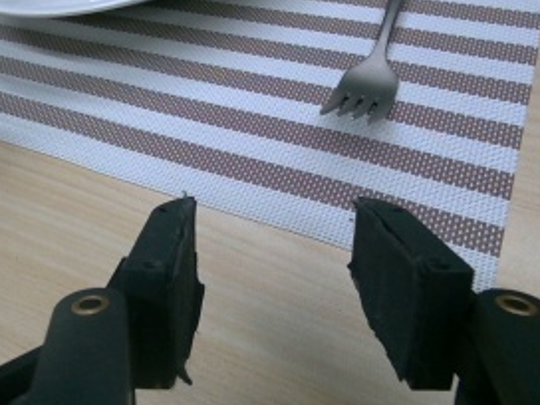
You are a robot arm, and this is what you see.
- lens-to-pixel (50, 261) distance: 16 cm
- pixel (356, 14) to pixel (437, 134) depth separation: 4 cm
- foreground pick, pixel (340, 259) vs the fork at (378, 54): pixel (340, 259)
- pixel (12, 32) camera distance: 23 cm
